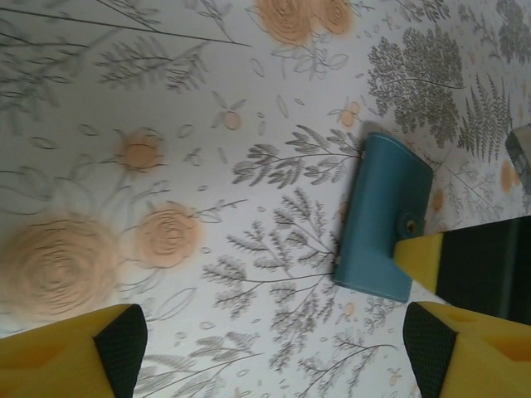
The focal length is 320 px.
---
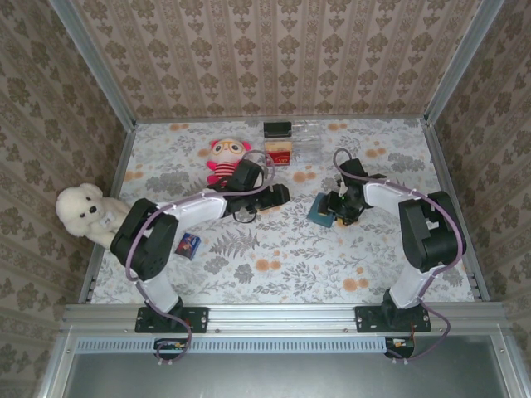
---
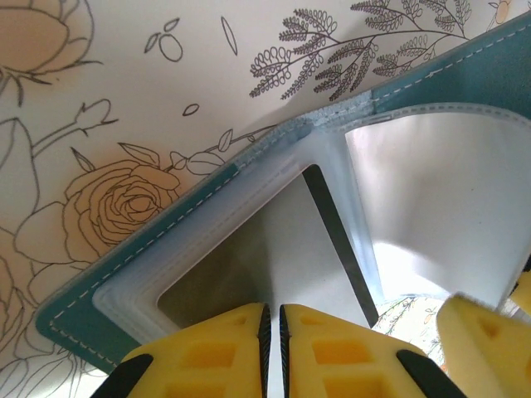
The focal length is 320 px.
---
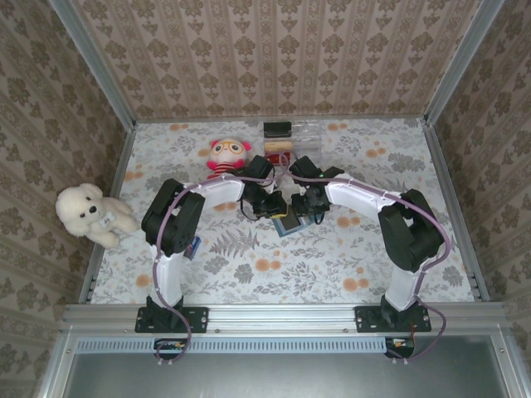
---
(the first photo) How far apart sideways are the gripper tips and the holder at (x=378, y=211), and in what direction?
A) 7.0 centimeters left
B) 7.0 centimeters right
B
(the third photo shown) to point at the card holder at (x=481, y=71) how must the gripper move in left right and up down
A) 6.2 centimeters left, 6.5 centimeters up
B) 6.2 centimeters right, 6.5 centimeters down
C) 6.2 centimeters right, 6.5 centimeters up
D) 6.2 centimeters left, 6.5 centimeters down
C
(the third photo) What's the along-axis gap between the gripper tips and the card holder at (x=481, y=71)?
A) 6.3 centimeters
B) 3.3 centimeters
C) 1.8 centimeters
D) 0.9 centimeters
B
